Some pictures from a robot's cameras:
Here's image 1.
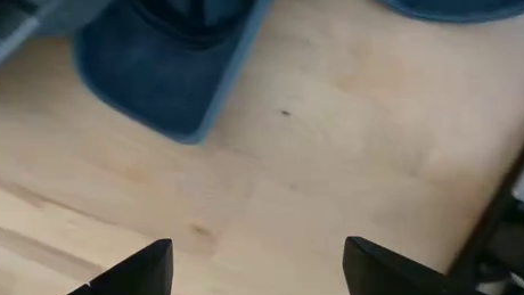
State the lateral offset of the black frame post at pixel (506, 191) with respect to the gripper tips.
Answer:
23.1 cm to the right
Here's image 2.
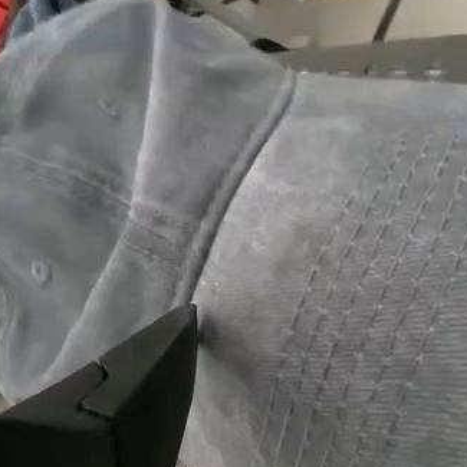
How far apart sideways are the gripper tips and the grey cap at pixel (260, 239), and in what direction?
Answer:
0.8 cm to the left
